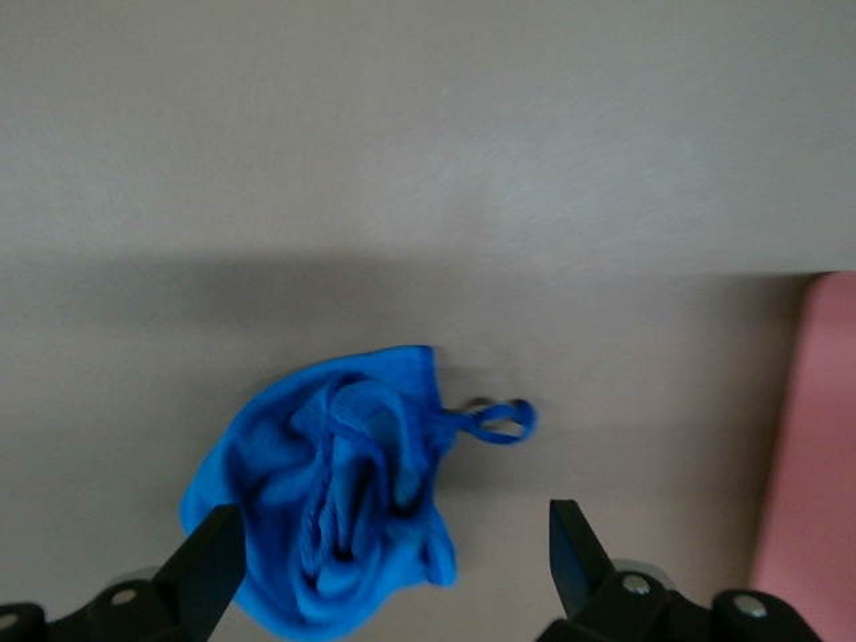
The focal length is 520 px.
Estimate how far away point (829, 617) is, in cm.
18.8
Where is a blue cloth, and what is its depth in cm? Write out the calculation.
Pixel: (328, 460)
Endpoints: (231, 422), (452, 547)
Apparent size = √((452 − 231)² + (547 − 422)²) = 254 px
True size ≈ 10.0 cm
Depth = focal length × true size / apparent size = 520 × 10.0 / 254 = 20.5 cm
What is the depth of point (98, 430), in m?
0.22
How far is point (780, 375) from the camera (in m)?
0.22
